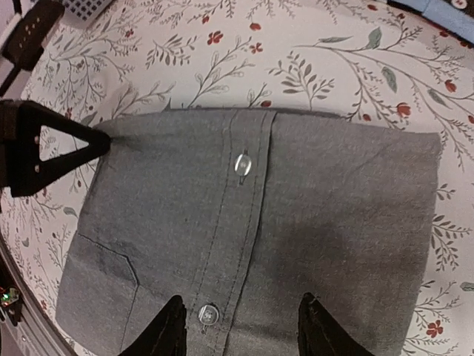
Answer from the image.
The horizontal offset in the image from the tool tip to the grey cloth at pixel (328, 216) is 5.1 centimeters right.
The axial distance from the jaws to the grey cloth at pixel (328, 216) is 5.4 centimeters.
